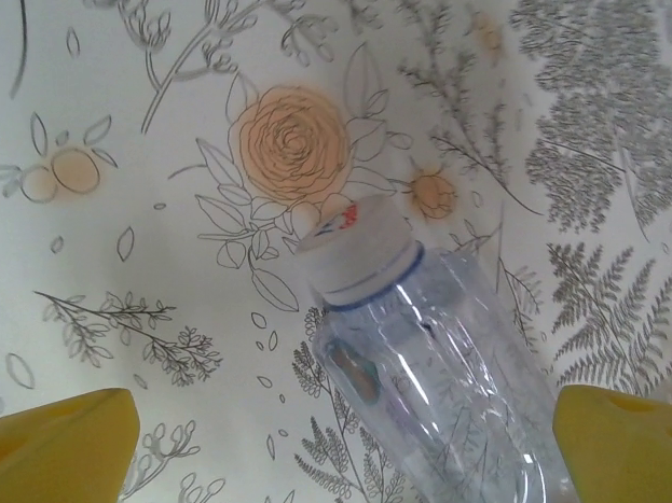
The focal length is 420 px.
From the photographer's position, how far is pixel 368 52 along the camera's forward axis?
148mm

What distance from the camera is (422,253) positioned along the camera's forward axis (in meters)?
0.12

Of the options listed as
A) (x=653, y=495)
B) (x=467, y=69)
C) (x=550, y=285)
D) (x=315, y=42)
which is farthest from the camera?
(x=550, y=285)

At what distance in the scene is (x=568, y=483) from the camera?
0.20 meters

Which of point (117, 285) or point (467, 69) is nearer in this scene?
point (117, 285)

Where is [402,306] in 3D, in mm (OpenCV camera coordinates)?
(25, 21, 160)

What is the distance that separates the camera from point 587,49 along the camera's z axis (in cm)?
18.4

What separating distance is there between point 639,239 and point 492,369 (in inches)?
4.07

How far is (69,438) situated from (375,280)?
0.234 ft

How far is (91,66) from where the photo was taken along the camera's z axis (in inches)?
4.69

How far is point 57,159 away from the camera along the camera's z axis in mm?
118

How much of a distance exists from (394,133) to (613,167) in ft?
0.38

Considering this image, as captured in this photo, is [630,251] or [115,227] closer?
[115,227]

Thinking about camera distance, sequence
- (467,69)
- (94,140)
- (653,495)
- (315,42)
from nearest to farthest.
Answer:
(653,495) < (94,140) < (315,42) < (467,69)

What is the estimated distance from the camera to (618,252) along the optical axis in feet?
0.65

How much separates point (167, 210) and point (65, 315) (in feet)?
0.14

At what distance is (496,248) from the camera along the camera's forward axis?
0.17 meters

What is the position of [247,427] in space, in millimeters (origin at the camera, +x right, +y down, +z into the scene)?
(-30, 60, 142)

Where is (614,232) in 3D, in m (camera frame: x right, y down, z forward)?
(0.132, -0.009, 0.197)

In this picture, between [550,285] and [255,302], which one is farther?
[550,285]

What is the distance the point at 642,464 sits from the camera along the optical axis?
6.9 centimetres

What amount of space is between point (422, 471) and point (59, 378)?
0.442 feet

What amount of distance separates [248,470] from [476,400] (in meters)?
0.10
